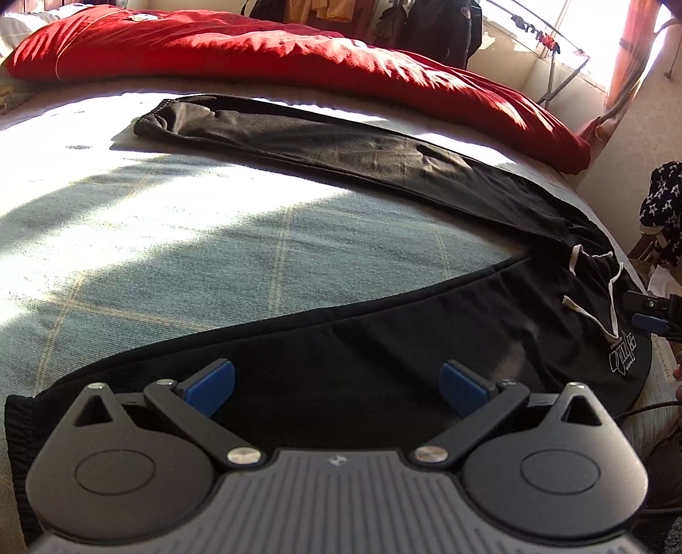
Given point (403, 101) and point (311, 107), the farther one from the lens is point (403, 101).
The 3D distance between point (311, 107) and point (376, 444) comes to 0.54 m.
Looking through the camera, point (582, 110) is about 1.47 m away.
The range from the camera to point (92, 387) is 0.07 m.
